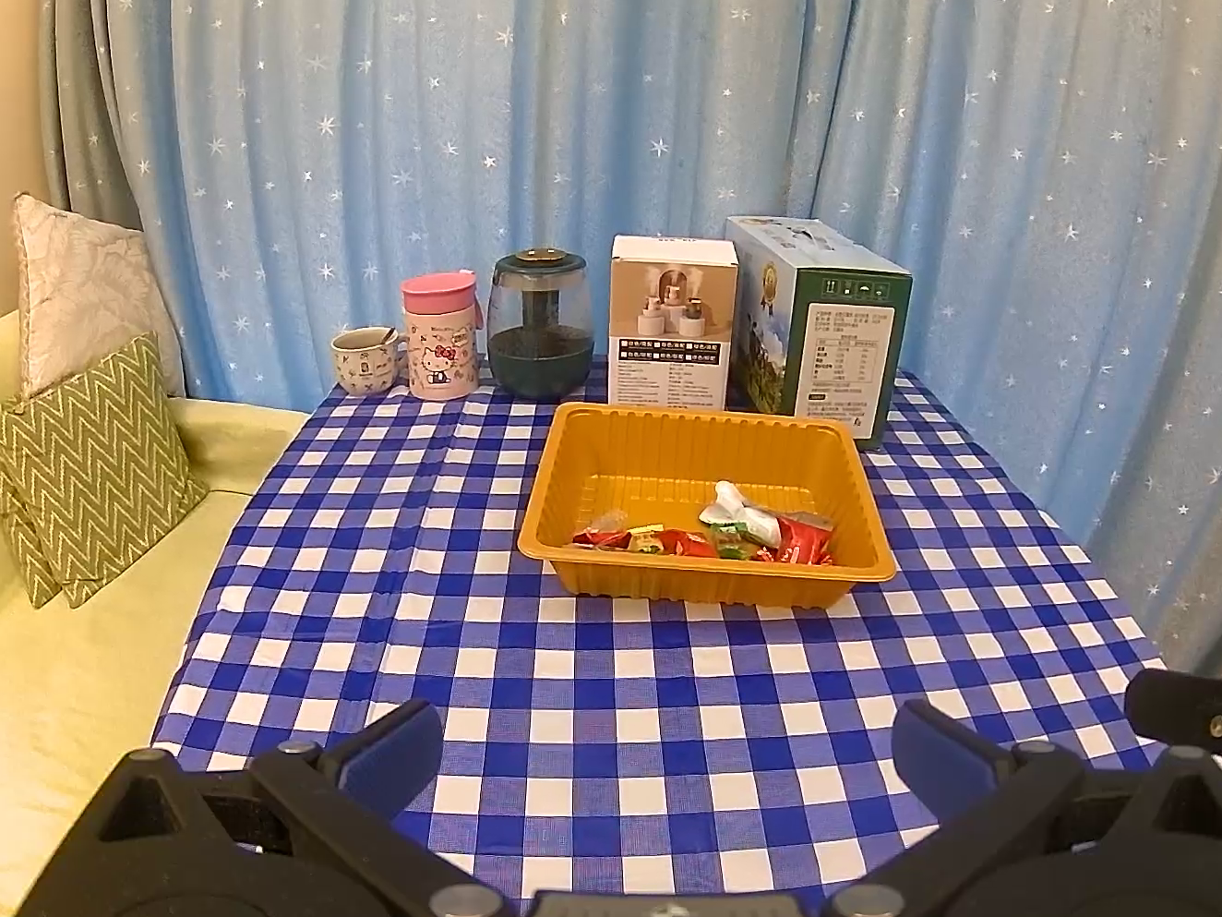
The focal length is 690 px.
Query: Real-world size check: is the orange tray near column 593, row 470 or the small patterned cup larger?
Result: The orange tray
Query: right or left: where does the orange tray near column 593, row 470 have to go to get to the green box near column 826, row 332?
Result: Right
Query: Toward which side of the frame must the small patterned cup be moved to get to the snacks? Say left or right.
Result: Right
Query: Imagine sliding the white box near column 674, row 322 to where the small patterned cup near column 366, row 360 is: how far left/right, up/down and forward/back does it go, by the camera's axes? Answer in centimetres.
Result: Left 36.3 centimeters; down 1.8 centimeters; forward 3.7 centimeters
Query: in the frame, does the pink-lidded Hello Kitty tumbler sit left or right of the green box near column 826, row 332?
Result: Left
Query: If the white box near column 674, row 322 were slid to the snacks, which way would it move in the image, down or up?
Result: Down
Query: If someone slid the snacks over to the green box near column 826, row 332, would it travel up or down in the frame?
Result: Up
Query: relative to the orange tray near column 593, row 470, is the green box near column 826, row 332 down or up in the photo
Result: Up
